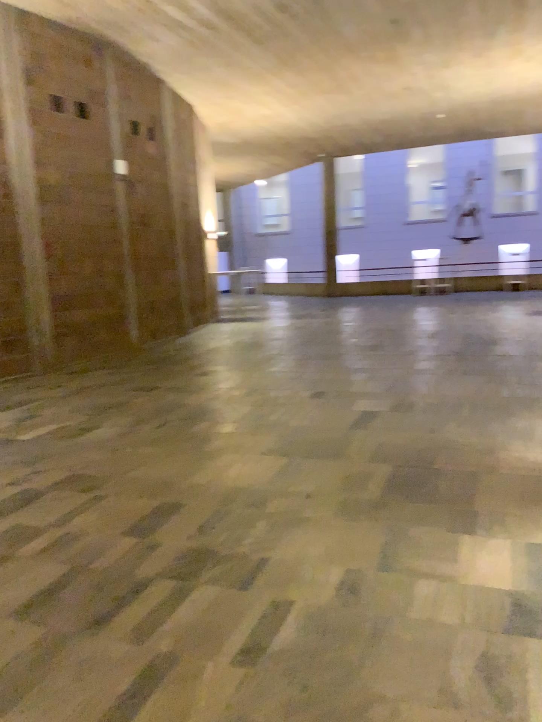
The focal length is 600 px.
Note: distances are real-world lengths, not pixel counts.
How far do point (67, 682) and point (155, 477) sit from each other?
6.30 feet

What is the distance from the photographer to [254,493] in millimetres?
3582

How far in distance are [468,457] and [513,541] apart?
1.18 metres

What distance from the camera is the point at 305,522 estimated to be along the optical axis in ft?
10.4

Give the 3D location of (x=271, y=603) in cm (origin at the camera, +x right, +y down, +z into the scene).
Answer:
(0, 102, 244)

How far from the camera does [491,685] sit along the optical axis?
1933 millimetres

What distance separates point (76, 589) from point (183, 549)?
53 centimetres

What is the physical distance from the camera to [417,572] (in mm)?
2623

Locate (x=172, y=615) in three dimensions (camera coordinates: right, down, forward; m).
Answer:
(-0.39, 1.05, 2.41)

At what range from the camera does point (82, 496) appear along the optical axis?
368 cm

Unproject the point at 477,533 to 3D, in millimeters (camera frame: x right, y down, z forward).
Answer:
(1016, 883, 2945)

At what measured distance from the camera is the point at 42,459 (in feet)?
14.4

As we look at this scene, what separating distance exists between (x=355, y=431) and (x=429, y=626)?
2.47 m

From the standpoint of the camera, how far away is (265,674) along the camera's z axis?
6.70 feet

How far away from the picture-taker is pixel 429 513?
3.19m

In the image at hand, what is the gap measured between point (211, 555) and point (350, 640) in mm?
888

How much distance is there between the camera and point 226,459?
420cm
